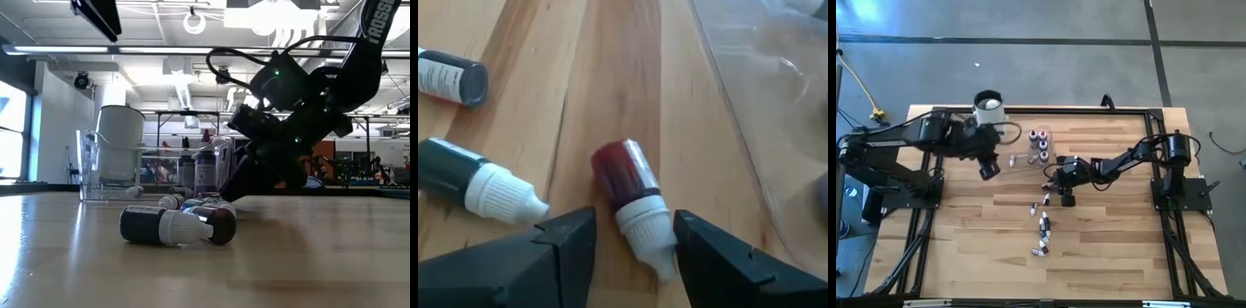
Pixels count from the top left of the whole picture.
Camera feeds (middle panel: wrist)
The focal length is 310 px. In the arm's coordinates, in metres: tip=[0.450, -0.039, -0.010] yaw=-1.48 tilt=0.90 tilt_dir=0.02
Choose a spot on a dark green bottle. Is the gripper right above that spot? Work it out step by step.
Dark green bottle: pixel (461, 178)
Going straight down, the gripper lands at: (639, 222)
Error right in the picture ≈ -0.061 m
Error up in the picture ≈ 0.010 m
Picture right, in the arm's axes = (cos(yaw), sin(yaw)) = (cos(-1.48), sin(-1.48)) = (0.091, -0.996)
Picture up, in the arm's axes = (-sin(yaw), cos(yaw)) = (0.996, 0.091)
Move = error right × picture right + error up × picture up = -0.061 × (0.091, -0.996) + 0.010 × (0.996, 0.091) = (0.004, 0.062) m
New position = tip + move = (0.450, -0.039) + (0.004, 0.062) = (0.454, 0.023) m
Distance to move = √(0.004² + 0.062²) = 0.062 m
Lined up (within 0.02 m)? 0.062 ≥ 0.02, so no
